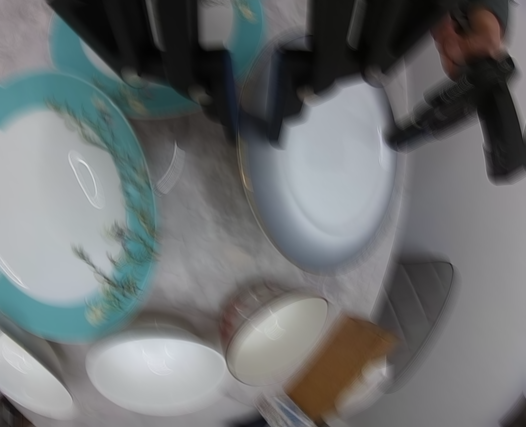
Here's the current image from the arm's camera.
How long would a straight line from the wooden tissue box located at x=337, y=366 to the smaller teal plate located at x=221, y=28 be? About 466 millimetres, straight-line.
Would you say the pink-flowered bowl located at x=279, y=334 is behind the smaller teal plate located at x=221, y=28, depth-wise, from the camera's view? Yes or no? yes
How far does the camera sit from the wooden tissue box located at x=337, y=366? About 286 millimetres.
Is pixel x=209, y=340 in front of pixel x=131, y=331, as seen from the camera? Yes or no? no
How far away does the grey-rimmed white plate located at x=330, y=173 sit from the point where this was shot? That's 155 millimetres.
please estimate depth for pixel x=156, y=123 I'd say 144 millimetres.
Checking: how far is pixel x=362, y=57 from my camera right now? Looks like 57 millimetres.
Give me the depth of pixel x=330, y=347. Close to 315 millimetres.
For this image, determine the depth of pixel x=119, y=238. Roughly 144 millimetres.
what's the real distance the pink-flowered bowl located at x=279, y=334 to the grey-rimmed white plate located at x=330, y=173 Roughly 208 millimetres in a straight line.
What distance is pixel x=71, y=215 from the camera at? It's 124 millimetres away.
